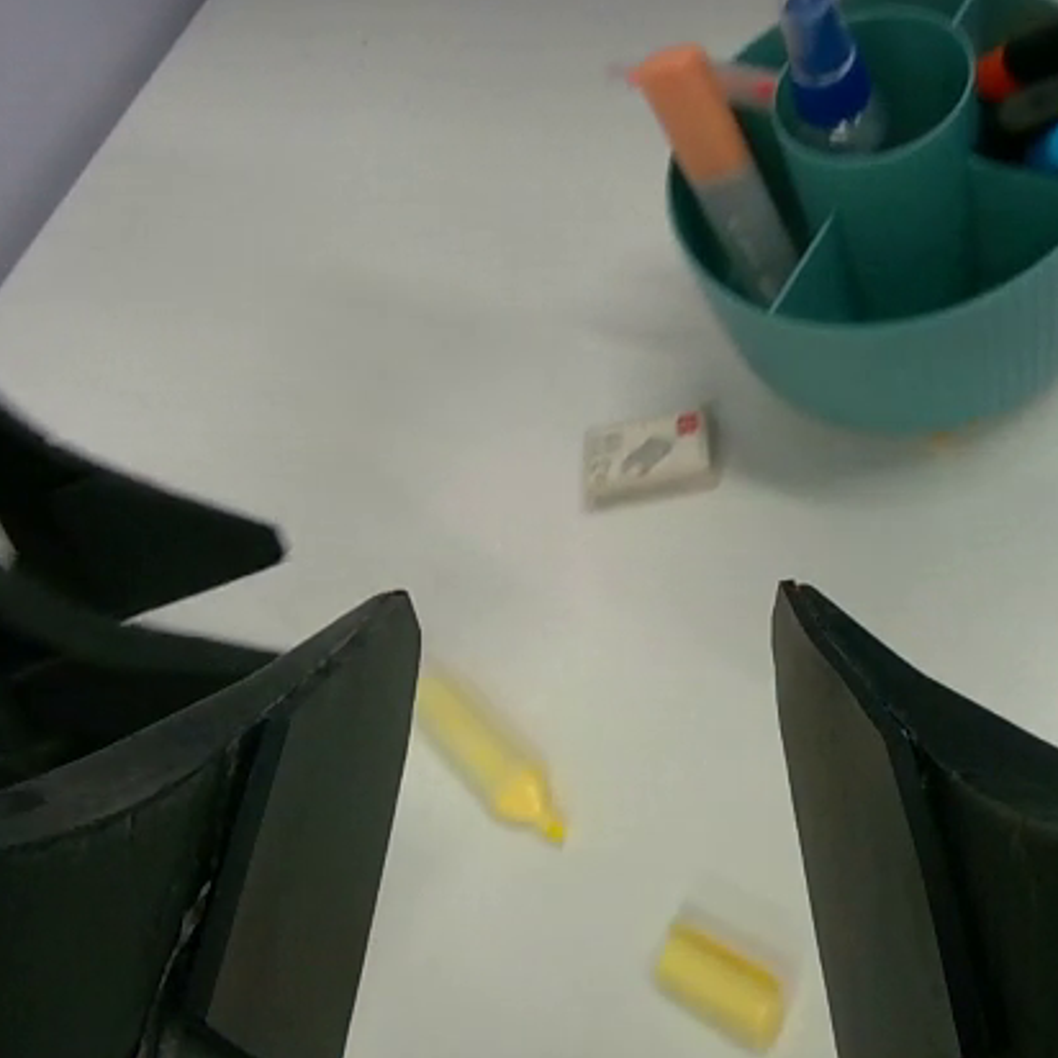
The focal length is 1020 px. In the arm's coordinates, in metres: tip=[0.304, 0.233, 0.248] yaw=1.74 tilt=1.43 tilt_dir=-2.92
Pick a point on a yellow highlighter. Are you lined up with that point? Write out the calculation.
Yellow highlighter: pixel (502, 769)
Going straight down, the gripper lands at: (857, 869)
Offset right in the image ≈ -0.124 m
Offset up in the image ≈ 0.042 m
Image right, in the arm's axes = (cos(yaw), sin(yaw)) = (cos(1.74), sin(1.74)) = (-0.168, 0.986)
Image up, in the arm's axes = (-sin(yaw), cos(yaw)) = (-0.986, -0.168)
Move = offset right × image right + offset up × image up = -0.124 × (-0.168, 0.986) + 0.042 × (-0.986, -0.168) = (-0.021, -0.129) m
New position = tip + move = (0.304, 0.233) + (-0.021, -0.129) = (0.283, 0.104) m
Length of the move = √((-0.021)² + (-0.129)²) = 0.131 m
Lined up (within 0.02 m)? 0.131 ≥ 0.02, so no
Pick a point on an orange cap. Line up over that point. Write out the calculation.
Orange cap: pixel (679, 80)
Going straight down, the gripper lands at: (857, 869)
Offset right in the image ≈ -0.003 m
Offset up in the image ≈ 0.208 m
Image right, in the arm's axes = (cos(yaw), sin(yaw)) = (cos(1.74), sin(1.74)) = (-0.168, 0.986)
Image up, in the arm's axes = (-sin(yaw), cos(yaw)) = (-0.986, -0.168)
Move = offset right × image right + offset up × image up = -0.003 × (-0.168, 0.986) + 0.208 × (-0.986, -0.168) = (-0.205, -0.038) m
New position = tip + move = (0.304, 0.233) + (-0.205, -0.038) = (0.099, 0.195) m
Length of the move = √((-0.205)² + (-0.038)²) = 0.208 m
Lined up already (within 0.02 m)? 0.208 ≥ 0.02, so no
